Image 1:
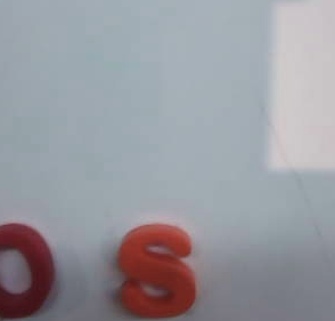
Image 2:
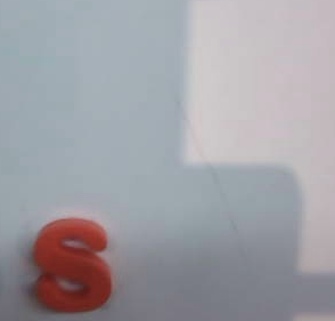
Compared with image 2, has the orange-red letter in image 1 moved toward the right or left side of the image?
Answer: Right.
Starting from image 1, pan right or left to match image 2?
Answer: Right.
